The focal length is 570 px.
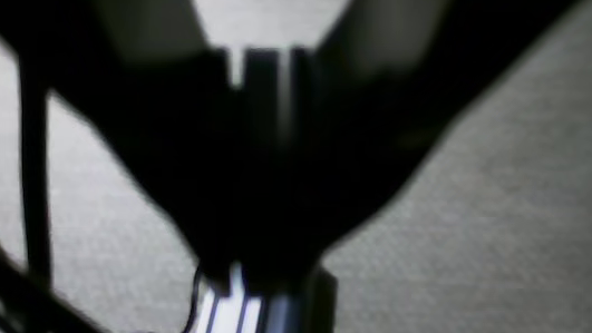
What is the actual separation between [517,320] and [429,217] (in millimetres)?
140

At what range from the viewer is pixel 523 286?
599 mm

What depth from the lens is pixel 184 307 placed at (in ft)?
1.914

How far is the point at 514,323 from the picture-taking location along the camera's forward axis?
572 mm

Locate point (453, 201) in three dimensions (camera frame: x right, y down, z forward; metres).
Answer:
(0.185, 0.042, 0.676)

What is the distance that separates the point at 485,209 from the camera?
26.18 inches

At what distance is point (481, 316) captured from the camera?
0.577 meters

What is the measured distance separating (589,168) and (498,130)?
10.8 cm

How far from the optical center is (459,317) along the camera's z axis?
1.889 feet

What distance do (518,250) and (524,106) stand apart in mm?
235

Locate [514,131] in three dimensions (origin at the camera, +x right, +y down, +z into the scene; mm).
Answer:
(277, -42, 747)

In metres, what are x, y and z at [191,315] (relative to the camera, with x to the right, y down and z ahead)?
(-0.111, 0.158, 0.576)

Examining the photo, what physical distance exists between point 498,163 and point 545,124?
0.095 m

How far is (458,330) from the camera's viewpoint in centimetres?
56.7

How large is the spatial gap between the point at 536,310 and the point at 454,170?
0.191 m

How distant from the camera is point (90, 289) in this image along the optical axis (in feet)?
1.986

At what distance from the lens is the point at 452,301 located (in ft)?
1.930
